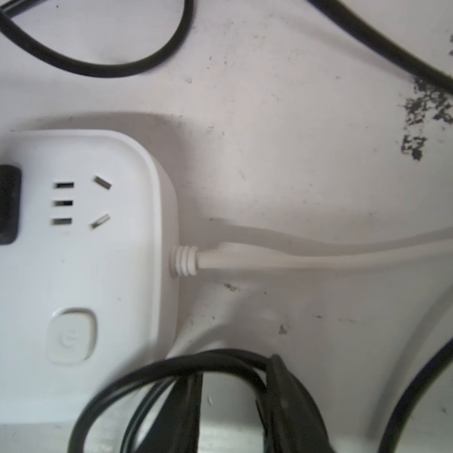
1. Give the white power strip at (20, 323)'s location relative to the fingertip point as (x, y, z) in centimeters; axes follow the camera with x right, y down, z forward.
-7.4, -1.9, -0.8
